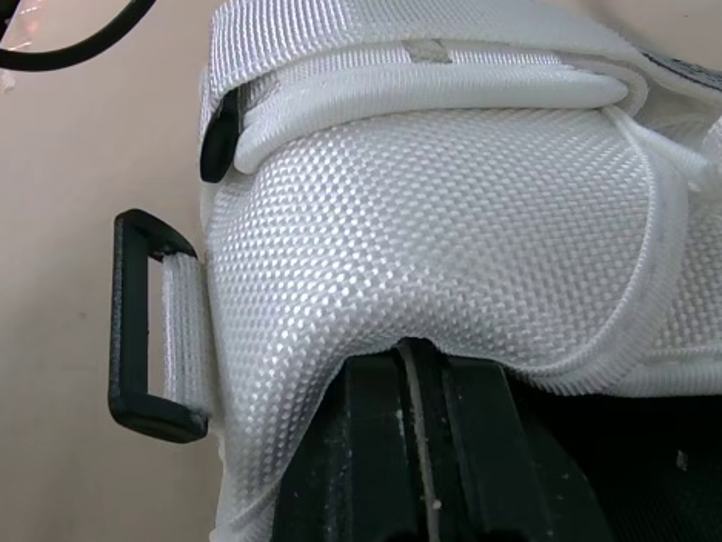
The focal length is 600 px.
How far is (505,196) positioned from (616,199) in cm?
1.6

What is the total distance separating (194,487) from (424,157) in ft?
0.269

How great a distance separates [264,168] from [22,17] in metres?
0.454

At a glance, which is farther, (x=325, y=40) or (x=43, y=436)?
(x=43, y=436)

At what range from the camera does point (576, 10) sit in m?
0.228

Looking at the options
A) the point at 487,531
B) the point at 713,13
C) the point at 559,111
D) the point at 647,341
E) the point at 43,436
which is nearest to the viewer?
the point at 487,531

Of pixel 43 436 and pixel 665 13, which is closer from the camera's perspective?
pixel 43 436

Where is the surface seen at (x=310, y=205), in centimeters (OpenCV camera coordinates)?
(-0.7, -0.9, 8.5)

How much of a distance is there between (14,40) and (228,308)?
1.378 feet

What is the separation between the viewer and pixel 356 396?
0.067m

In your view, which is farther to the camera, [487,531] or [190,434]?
[190,434]

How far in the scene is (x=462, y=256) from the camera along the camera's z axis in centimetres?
7.5

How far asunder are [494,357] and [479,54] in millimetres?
50

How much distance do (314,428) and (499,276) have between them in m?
0.029

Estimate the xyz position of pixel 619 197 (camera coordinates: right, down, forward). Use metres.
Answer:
(0.036, -0.010, 0.086)

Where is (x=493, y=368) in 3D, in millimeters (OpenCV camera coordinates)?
(16, 12, 72)

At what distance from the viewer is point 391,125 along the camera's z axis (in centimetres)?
9.1

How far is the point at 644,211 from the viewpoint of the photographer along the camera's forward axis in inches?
3.33

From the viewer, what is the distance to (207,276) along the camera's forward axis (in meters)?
0.106

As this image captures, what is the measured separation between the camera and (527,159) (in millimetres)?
89

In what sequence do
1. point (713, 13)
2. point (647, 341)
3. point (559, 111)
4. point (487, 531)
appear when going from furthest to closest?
point (713, 13), point (559, 111), point (647, 341), point (487, 531)

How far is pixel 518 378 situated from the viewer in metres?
0.077

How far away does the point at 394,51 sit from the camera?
0.095 meters
